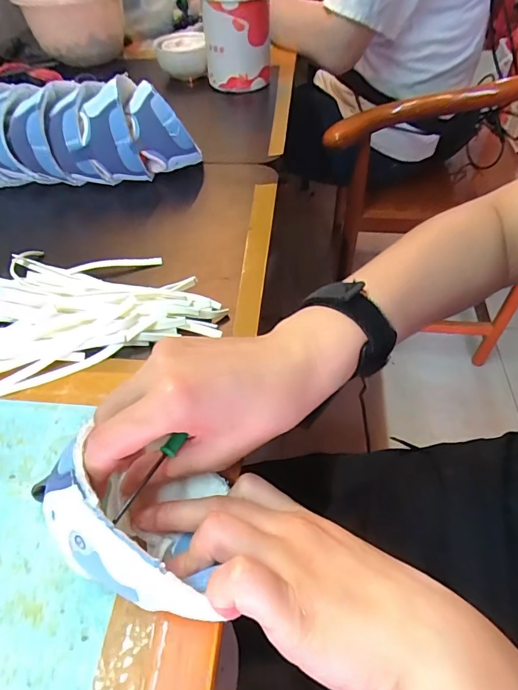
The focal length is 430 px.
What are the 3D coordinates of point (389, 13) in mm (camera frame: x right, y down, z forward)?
(227, -579, 760)

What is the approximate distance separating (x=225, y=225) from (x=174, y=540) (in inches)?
11.28

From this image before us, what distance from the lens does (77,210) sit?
48.2 centimetres

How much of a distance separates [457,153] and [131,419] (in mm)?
1180

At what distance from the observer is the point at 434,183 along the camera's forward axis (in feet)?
3.612

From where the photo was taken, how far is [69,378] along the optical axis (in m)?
0.307

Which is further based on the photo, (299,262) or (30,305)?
(299,262)

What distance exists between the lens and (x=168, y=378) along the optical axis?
7.82 inches

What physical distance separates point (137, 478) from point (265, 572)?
0.298 ft

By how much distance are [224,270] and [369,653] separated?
0.293 metres

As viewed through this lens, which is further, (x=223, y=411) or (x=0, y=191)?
(x=0, y=191)

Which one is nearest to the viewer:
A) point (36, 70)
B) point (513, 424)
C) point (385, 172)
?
point (36, 70)

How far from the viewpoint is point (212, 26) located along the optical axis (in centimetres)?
57.7

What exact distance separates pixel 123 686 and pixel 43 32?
0.873 metres

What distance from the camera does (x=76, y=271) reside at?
373 mm

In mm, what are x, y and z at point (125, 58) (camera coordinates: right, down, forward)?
(-256, -553, 835)

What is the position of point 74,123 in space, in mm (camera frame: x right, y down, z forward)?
(-182, -219, 427)

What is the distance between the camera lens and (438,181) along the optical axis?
110.1 cm

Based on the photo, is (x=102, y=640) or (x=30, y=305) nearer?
(x=102, y=640)

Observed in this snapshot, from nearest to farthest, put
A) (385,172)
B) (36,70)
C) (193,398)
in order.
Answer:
(193,398) → (36,70) → (385,172)

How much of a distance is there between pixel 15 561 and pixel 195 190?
1.307 ft

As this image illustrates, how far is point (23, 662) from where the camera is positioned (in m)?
0.200

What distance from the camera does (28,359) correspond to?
1.033 ft
